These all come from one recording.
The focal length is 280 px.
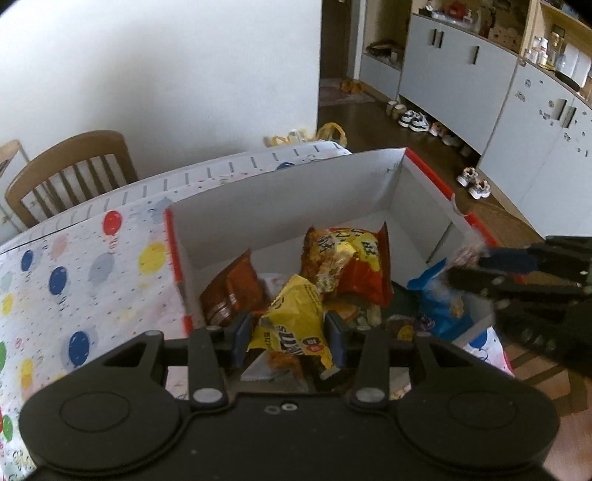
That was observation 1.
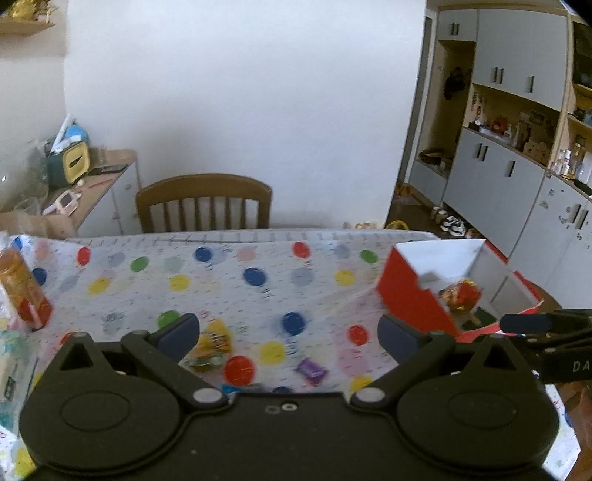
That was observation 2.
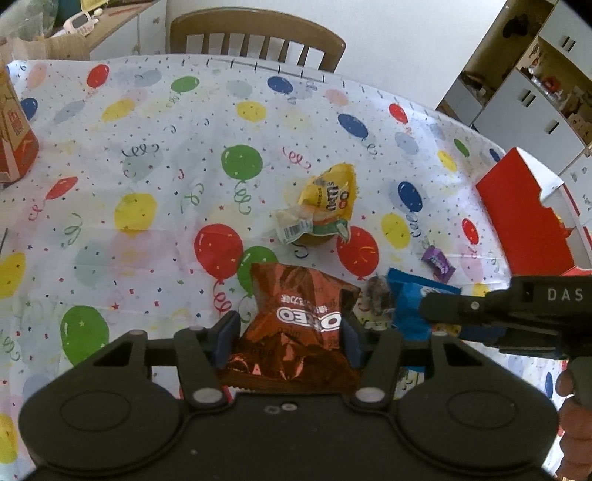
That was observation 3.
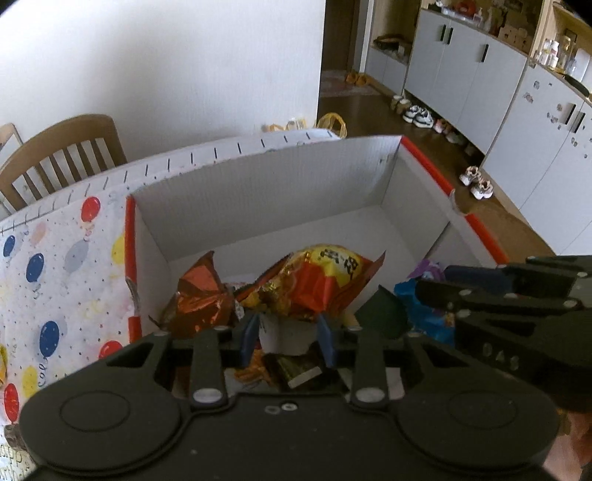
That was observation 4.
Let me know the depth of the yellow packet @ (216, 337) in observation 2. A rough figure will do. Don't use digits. Thirty-six centimetres.
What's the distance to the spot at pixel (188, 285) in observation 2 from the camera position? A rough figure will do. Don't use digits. Forty-eight centimetres.
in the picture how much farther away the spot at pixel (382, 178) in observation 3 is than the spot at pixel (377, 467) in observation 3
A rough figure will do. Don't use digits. Twenty-seven centimetres.
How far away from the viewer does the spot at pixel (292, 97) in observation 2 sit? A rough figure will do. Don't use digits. One hundred two centimetres.
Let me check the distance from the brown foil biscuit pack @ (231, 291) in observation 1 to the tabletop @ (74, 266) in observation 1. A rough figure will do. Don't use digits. Twenty-eight centimetres.
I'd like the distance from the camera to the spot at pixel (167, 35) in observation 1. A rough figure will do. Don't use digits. Sixty-four centimetres.
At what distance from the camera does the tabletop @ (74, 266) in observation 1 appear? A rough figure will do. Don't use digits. Thirty-two centimetres.
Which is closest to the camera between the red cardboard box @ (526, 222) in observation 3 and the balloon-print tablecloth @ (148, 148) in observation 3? The balloon-print tablecloth.
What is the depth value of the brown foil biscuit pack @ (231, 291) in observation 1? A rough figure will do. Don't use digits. Twenty-four centimetres.
